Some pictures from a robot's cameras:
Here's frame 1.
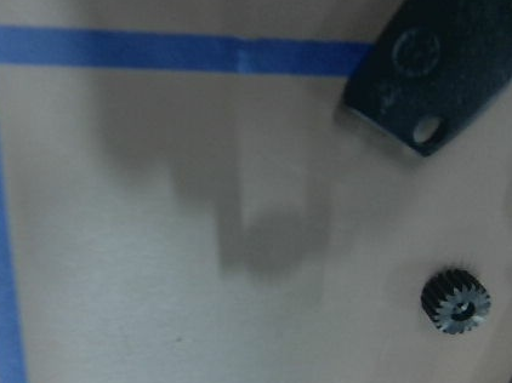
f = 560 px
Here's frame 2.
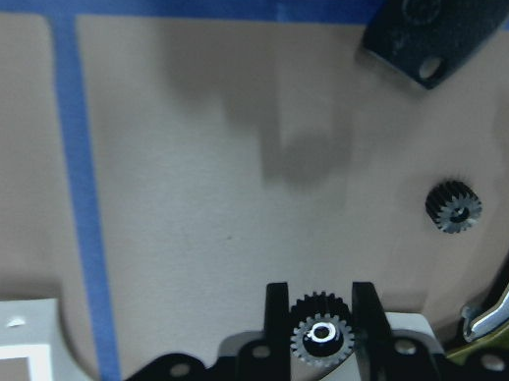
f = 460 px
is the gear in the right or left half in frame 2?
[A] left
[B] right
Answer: [B] right
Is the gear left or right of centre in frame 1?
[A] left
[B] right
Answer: [B] right
